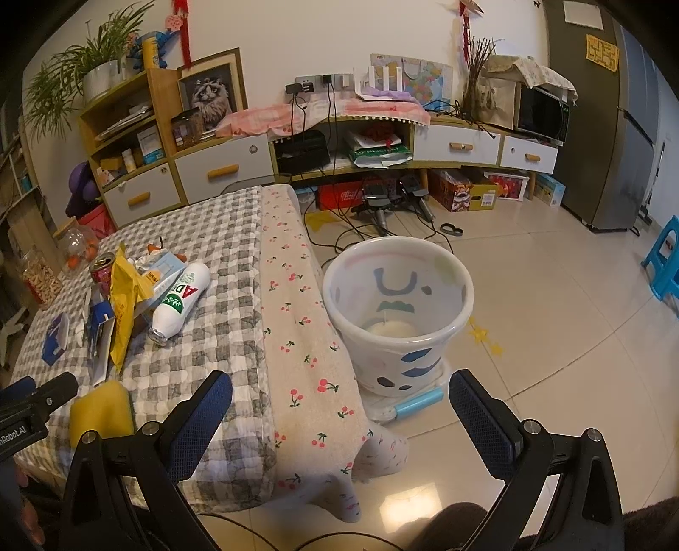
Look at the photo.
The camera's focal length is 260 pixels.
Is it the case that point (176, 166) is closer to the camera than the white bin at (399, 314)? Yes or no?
No
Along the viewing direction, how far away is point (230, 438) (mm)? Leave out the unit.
174
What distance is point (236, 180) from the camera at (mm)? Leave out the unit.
835
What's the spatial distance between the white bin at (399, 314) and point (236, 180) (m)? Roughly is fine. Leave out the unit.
0.77
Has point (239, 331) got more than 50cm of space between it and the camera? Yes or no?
No
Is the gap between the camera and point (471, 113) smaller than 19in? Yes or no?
No
